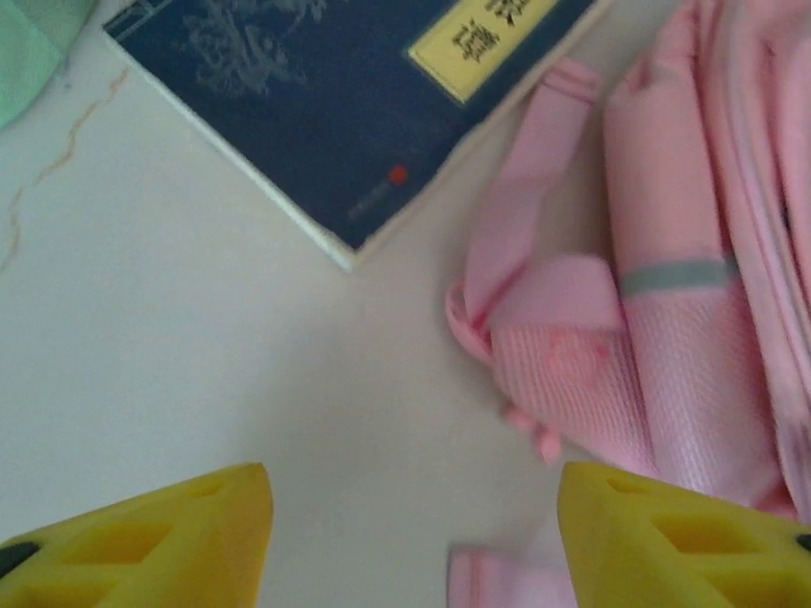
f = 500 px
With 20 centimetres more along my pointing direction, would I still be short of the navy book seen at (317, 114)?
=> no
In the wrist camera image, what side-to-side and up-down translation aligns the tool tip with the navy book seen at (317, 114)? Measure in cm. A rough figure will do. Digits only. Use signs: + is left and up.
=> [4, 5]
